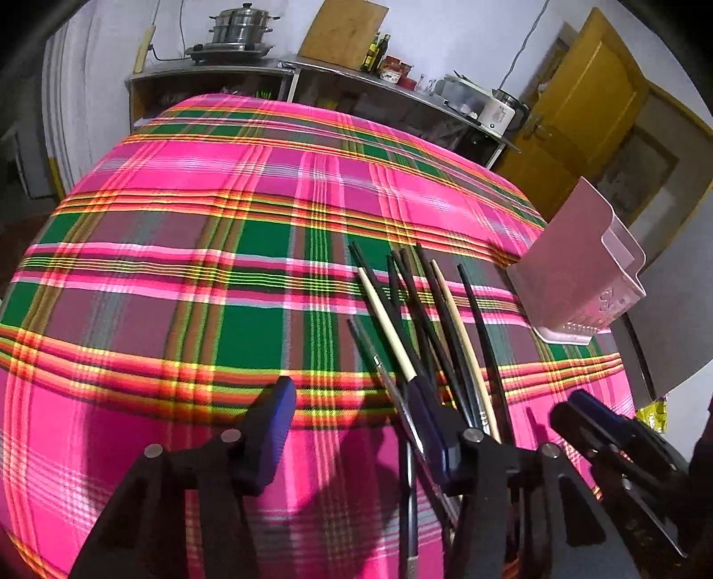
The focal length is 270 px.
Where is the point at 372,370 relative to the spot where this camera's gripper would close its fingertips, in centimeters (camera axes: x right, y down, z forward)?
(1.1, -0.2, 2.2)

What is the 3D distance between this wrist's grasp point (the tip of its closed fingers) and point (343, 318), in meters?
0.046

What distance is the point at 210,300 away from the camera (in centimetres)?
14.2

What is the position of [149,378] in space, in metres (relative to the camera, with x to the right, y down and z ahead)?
(-0.103, 0.034, 0.107)

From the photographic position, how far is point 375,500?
0.367 feet

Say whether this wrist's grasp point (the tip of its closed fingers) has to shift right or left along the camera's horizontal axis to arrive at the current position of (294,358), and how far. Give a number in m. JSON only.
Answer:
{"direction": "left", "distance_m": 0.031}

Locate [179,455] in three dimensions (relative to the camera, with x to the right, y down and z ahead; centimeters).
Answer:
(-5.6, 4.6, 6.6)

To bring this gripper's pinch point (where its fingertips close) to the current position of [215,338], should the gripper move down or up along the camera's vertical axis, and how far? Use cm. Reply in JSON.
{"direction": "up", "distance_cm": 2.1}

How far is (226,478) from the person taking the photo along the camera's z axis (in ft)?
0.190

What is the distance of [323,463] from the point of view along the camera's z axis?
116 millimetres

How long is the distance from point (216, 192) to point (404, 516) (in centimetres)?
25.6

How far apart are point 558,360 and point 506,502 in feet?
0.782

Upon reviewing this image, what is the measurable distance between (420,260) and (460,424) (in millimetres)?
158

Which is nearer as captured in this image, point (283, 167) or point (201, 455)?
point (201, 455)

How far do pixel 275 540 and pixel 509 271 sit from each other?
1.024ft

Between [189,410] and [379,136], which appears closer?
[189,410]

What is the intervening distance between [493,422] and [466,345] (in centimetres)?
5.9

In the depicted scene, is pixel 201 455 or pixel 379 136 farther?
pixel 379 136

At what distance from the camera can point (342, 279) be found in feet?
0.594

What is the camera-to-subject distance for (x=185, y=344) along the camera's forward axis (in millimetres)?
123

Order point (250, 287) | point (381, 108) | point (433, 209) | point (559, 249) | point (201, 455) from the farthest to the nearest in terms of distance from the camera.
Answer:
point (381, 108) → point (433, 209) → point (559, 249) → point (250, 287) → point (201, 455)

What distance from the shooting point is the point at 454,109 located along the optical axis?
104.0 centimetres

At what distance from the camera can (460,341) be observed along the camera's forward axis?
18.0cm

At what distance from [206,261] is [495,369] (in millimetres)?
209

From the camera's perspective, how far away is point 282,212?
0.655 feet

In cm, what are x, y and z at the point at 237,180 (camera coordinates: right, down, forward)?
(-10.1, -11.4, 20.4)

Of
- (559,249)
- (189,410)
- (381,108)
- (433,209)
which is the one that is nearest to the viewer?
(189,410)
